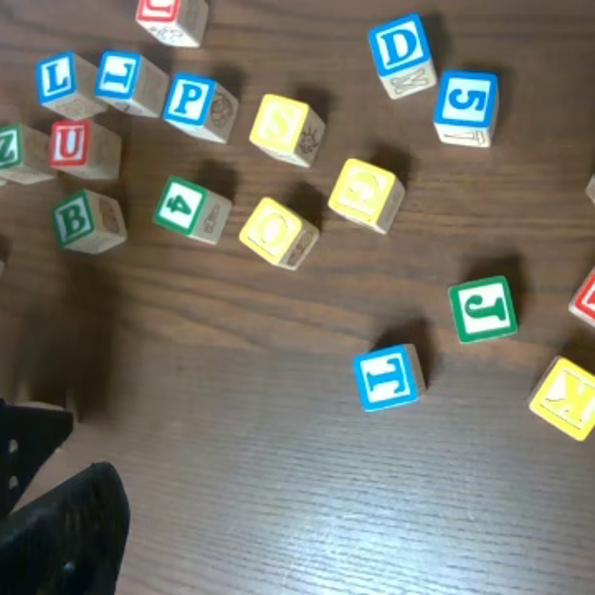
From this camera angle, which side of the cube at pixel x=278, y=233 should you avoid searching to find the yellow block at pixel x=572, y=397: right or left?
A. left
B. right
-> A.
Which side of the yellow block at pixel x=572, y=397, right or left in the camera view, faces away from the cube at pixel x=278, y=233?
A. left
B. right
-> B.
